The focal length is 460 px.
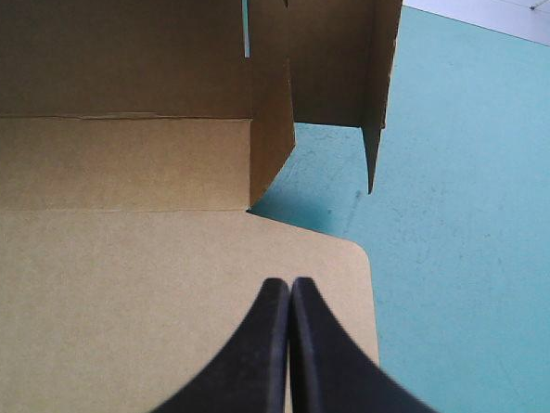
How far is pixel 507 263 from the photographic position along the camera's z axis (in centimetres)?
44.0

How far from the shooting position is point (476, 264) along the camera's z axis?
1.427 feet

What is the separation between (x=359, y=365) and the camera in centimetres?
8.0

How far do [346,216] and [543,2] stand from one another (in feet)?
8.539

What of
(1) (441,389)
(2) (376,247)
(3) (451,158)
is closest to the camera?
(1) (441,389)

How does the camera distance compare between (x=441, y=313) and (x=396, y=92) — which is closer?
(x=441, y=313)

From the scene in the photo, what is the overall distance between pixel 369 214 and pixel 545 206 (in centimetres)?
19.6

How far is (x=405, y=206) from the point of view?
46.1cm

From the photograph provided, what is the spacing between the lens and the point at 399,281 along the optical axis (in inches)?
16.31

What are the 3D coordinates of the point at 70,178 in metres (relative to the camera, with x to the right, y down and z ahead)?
(-0.184, -0.025, 0.418)

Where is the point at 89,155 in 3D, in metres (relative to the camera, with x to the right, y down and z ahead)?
(-0.172, -0.048, 0.429)

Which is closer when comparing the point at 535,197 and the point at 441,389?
the point at 441,389

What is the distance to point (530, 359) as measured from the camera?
0.391 metres

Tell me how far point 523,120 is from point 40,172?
0.536 metres

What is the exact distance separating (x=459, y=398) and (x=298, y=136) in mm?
286

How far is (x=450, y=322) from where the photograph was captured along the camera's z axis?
1.311ft

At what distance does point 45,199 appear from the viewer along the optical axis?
407 millimetres

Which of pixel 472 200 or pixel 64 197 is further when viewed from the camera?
pixel 472 200

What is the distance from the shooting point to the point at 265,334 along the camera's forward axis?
9.0 centimetres

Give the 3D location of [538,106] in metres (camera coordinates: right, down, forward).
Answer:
(0.330, -0.126, 0.571)

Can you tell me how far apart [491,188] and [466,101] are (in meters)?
0.131

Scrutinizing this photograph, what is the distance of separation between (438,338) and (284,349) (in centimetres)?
33.7

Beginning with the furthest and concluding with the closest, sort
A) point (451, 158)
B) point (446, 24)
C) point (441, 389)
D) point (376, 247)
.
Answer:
point (446, 24) → point (451, 158) → point (376, 247) → point (441, 389)
